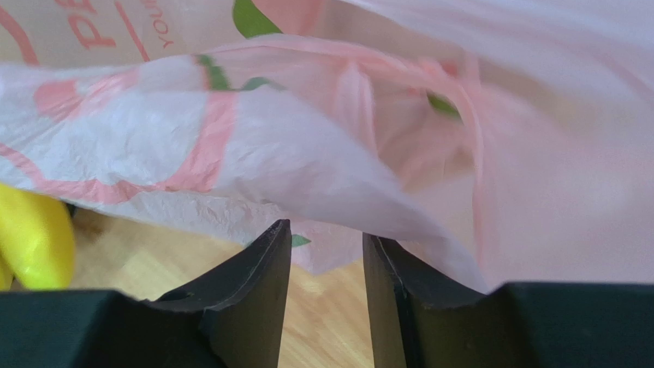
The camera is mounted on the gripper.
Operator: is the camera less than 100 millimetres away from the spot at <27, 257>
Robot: No
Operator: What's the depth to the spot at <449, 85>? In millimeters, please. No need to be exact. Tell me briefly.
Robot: I'd say 248 millimetres.
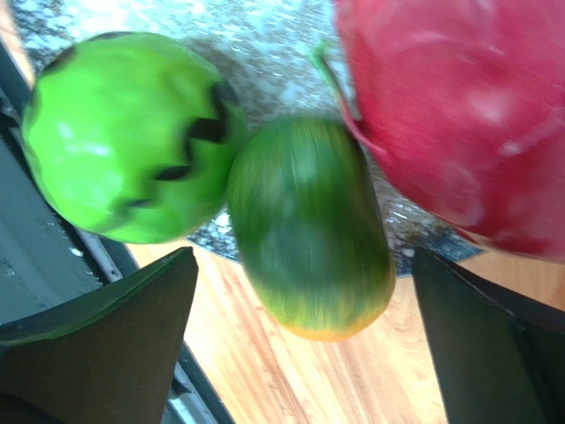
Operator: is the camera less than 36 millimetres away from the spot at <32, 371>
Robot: No
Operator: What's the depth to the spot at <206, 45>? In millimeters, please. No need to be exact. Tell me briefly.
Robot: I'd say 176 millimetres.
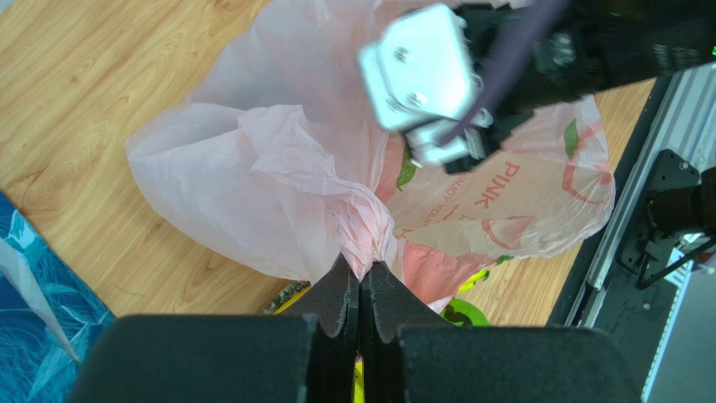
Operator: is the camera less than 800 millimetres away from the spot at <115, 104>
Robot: Yes
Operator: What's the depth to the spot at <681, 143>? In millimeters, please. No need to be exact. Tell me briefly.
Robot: I'd say 549 millimetres.
